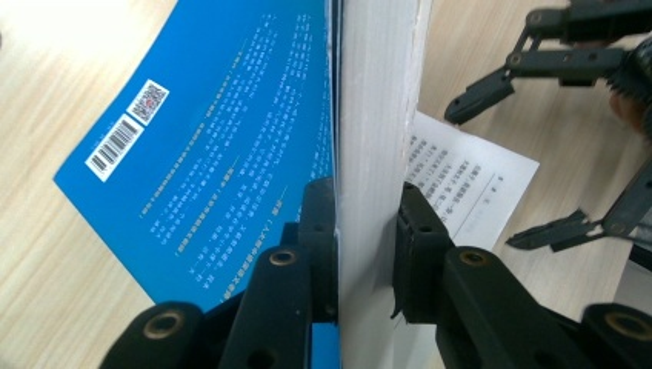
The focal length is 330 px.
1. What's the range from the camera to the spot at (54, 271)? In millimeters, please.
roughly 233 millimeters
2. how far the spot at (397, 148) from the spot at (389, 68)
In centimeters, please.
roughly 1.8 centimeters
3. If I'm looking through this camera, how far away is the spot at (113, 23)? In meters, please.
roughly 0.273 meters
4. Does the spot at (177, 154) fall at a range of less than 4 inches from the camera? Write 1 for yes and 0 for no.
0
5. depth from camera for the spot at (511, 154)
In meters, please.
roughly 0.241 meters
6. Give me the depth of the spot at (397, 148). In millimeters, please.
roughly 78 millimeters
